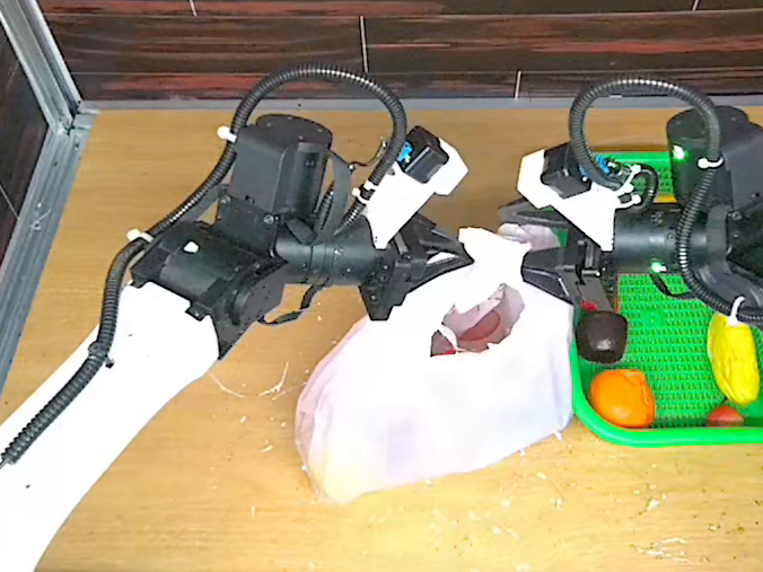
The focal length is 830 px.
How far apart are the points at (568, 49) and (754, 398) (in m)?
0.528
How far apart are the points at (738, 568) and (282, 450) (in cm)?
48.2
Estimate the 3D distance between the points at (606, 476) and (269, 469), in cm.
36.1
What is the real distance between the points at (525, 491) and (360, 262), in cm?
38.9
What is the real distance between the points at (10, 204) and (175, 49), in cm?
30.7
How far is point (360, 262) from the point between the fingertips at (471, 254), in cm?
11.7
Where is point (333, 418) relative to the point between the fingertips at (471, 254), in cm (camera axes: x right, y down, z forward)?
-12.1, 14.8, 2.4
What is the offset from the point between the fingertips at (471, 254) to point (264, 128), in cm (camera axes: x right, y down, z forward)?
-15.5, -10.1, -12.0
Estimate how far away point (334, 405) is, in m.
0.736
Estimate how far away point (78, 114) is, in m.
1.244
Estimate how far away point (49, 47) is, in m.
1.167
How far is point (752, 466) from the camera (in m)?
0.888
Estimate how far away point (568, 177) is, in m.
0.582
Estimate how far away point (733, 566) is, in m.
0.828
